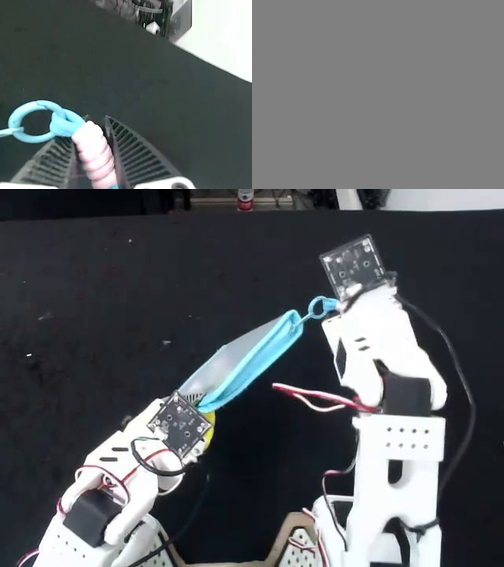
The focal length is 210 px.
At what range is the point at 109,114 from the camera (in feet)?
1.09

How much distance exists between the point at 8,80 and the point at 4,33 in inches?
3.16

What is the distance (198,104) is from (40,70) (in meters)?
0.29

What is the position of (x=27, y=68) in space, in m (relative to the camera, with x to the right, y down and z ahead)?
(-0.148, -0.039, 0.308)

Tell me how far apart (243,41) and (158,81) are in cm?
84.1

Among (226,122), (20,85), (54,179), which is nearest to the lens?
(54,179)

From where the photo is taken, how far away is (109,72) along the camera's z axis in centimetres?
36.2

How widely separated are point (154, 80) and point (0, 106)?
25.4cm

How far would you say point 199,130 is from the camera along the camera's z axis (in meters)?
0.39

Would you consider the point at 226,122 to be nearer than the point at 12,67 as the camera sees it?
No

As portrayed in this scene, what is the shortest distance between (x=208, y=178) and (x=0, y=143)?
12.66 inches

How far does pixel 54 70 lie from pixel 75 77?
3.4cm

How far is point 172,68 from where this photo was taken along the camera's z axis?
426 millimetres

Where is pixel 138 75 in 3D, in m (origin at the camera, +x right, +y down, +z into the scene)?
(0.022, -0.034, 0.384)

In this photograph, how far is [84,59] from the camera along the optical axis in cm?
35.2

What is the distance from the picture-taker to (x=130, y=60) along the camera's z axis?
390 millimetres

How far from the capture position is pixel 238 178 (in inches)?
15.30

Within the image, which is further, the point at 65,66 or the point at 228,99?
the point at 228,99

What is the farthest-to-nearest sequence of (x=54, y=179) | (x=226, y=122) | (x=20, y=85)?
1. (x=226, y=122)
2. (x=20, y=85)
3. (x=54, y=179)

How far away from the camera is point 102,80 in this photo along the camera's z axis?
350 mm

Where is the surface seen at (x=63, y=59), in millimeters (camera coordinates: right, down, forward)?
(-102, -58, 338)

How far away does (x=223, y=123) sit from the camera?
0.42m
